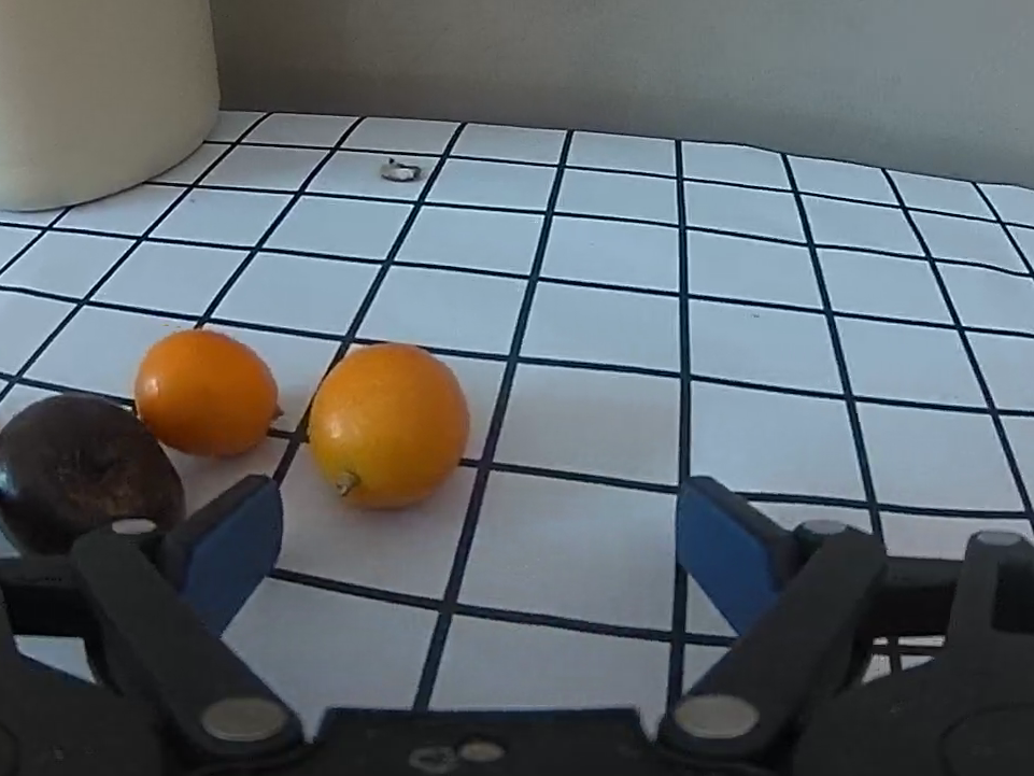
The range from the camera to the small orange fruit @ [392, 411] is 16.2 centimeters.
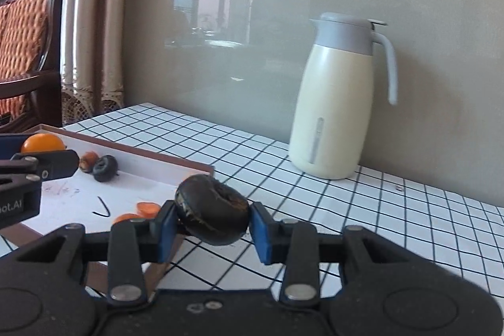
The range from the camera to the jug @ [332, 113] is 43.9 centimeters.
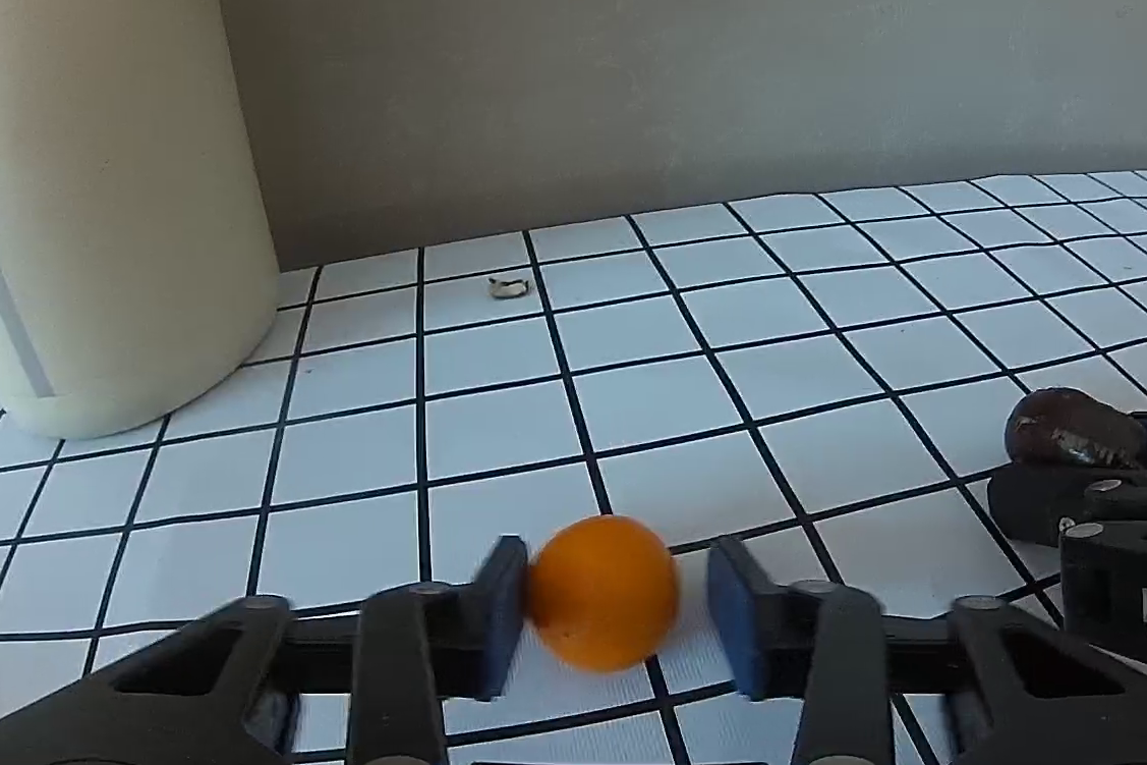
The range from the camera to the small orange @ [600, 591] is 13.2 centimeters.
